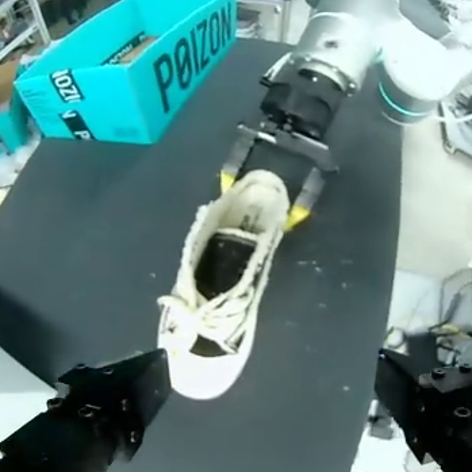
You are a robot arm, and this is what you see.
Rejecting the object shown lower in the frame, which of the shoebox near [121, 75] or the sneaker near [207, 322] would be chosen?
The shoebox
Seen from the camera, which direction should I sweep my arm to get from the sneaker over to the shoebox: left or right?
Left
If the shoebox had been mistakenly moved to exactly where the sneaker is, which way would it need to go back in the image, right or left?
Left
